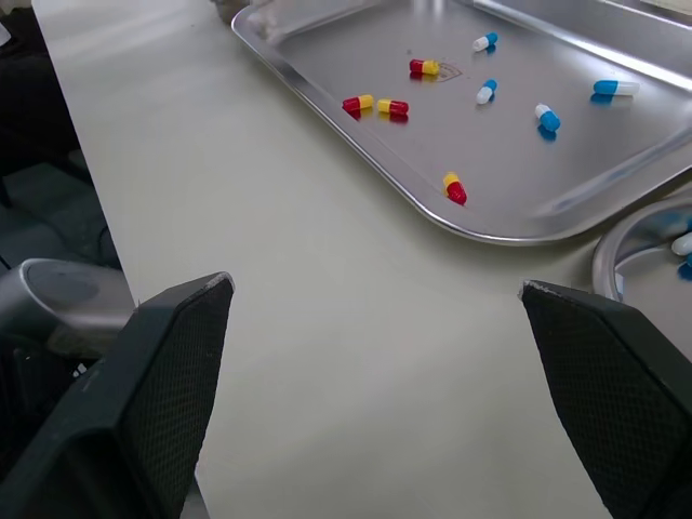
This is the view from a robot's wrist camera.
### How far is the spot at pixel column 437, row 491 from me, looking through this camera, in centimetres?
The spot at pixel column 437, row 491 sits about 11.9 cm away.

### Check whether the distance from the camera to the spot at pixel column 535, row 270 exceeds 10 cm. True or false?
True.

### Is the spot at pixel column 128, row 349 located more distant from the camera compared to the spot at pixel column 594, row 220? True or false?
False.

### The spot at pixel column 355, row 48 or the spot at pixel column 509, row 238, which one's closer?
The spot at pixel column 509, row 238, I think.

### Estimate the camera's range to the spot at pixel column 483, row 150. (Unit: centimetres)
It's 22.5 cm away.

